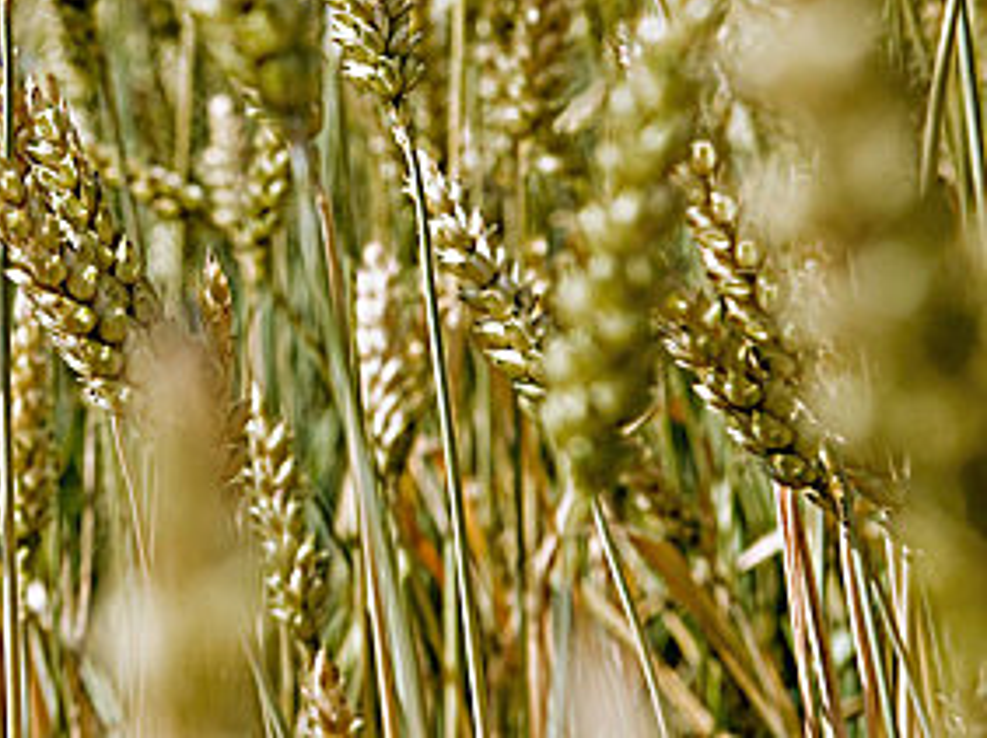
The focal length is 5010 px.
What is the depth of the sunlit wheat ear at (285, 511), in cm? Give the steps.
Opposite edges: (255, 394), (311, 655)
Actual size ~ 7.1 cm
Apparent size = sqrt((311 - 255)**2 + (655 - 394)**2) = 267 px
Depth = focal length * actual size / apparent size = 5010 * 7.1 / 267 = 133.2 cm
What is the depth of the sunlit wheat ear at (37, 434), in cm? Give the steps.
Opposite edges: (23, 302), (26, 566)
Actual size ~ 7.3 cm
Apparent size = sqrt((26 - 23)**2 + (566 - 302)**2) = 264 px
Depth = focal length * actual size / apparent size = 5010 * 7.3 / 264 = 138.5 cm
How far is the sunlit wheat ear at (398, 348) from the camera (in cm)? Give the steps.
Opposite edges: (371, 240), (397, 479)
Actual size ~ 6.7 cm
Apparent size = sqrt((397 - 371)**2 + (479 - 240)**2) = 240 px
Depth = focal length * actual size / apparent size = 5010 * 6.7 / 240 = 139.9 cm
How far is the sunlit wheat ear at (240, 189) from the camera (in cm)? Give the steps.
Opposite edges: (267, 124), (245, 282)
Actual size ~ 4.8 cm
Apparent size = sqrt((267 - 245)**2 + (282 - 124)**2) = 160 px
Depth = focal length * actual size / apparent size = 5010 * 4.8 / 160 = 150.3 cm
